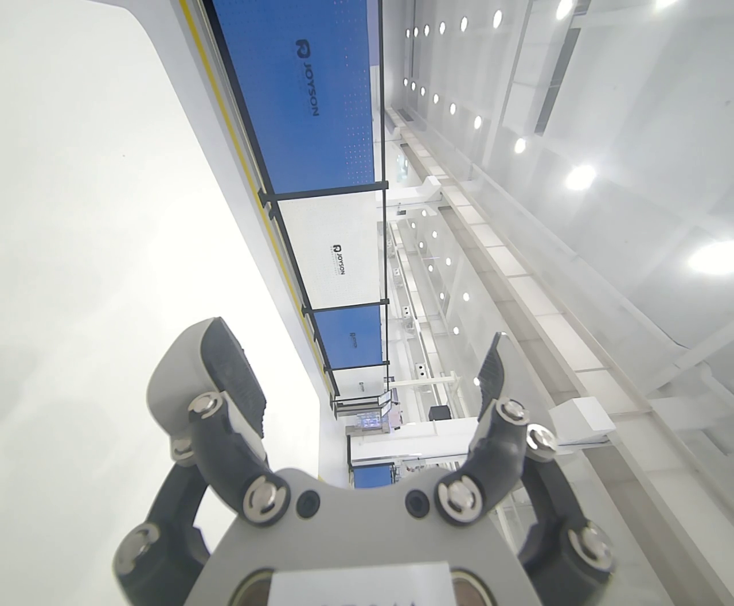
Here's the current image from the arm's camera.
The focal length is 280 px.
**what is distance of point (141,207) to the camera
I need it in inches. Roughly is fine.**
Approximately 10 inches

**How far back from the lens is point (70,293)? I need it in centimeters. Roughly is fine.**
Approximately 18 centimeters

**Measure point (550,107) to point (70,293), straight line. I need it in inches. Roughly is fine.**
Approximately 224 inches

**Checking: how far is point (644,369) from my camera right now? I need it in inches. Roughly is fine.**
Approximately 123 inches

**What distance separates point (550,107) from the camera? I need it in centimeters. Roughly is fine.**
Approximately 381 centimeters

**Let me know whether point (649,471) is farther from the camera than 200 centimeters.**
Yes

